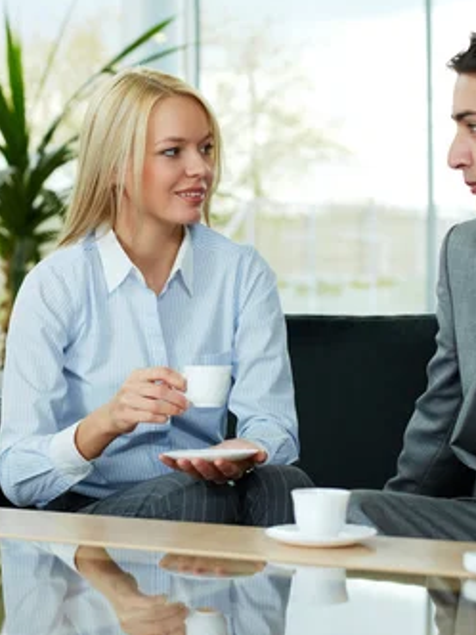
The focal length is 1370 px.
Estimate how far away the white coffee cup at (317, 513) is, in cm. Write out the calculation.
Endpoints: (291, 496), (350, 496)
Physical size ≈ 6.9 cm
Size in the image = 350 − 291 = 59 px
Depth = focal length × physical size / size in the image = 1370 × 6.9 / 59 = 160.2 cm
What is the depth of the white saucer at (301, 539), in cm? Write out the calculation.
Endpoints: (267, 536), (377, 535)
Physical size ≈ 13.0 cm
Size in the image = √((377 − 267)² + (536 − 535)²) = 110 px
Depth = focal length × physical size / size in the image = 1370 × 13.0 / 110 = 161.9 cm
